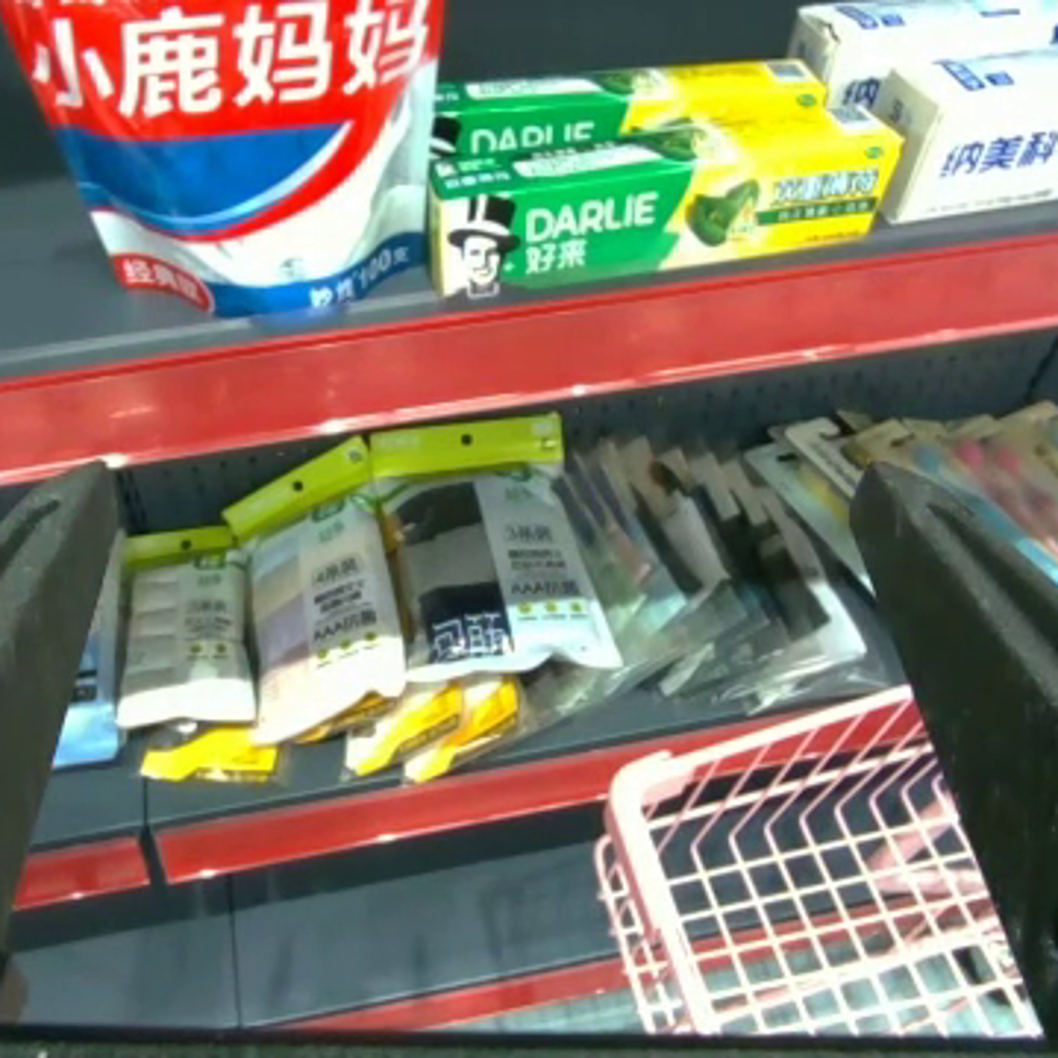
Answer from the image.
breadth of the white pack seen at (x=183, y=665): 3.2 in
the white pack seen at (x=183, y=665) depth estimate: 26.6 in
